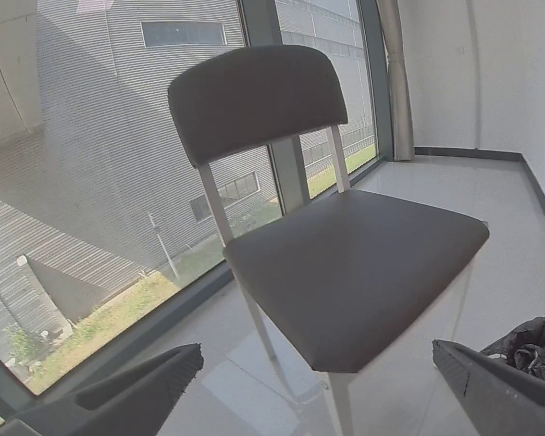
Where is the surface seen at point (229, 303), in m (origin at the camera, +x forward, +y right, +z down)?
(0.952, -0.172, 0.332)

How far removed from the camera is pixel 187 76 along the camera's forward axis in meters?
0.41

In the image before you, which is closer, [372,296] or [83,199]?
[372,296]

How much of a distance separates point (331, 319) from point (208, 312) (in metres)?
0.79

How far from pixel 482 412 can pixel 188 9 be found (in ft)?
4.41

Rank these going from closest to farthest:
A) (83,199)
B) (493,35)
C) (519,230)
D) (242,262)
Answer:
(242,262)
(83,199)
(519,230)
(493,35)

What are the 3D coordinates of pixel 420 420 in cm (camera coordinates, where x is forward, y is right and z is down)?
(40.4, 32.6, 47.4)

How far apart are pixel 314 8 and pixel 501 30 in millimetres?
1683

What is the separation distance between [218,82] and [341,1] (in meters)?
2.09

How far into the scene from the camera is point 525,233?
829 millimetres

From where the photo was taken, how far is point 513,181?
1.33 meters

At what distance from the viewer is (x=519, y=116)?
147.8cm

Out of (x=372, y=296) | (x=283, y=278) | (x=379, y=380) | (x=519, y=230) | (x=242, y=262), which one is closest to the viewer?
(x=372, y=296)

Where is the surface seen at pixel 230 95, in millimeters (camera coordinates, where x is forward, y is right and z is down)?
(446, -83, -231)

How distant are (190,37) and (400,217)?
42.91 inches

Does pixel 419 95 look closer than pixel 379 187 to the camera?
No

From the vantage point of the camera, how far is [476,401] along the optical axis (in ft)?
0.16

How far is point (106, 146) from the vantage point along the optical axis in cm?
77.4

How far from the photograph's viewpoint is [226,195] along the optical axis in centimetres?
113.4

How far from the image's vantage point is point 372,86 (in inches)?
81.67

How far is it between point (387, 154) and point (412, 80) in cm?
82.4

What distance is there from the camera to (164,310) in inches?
35.37

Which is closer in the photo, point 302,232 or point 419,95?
point 302,232
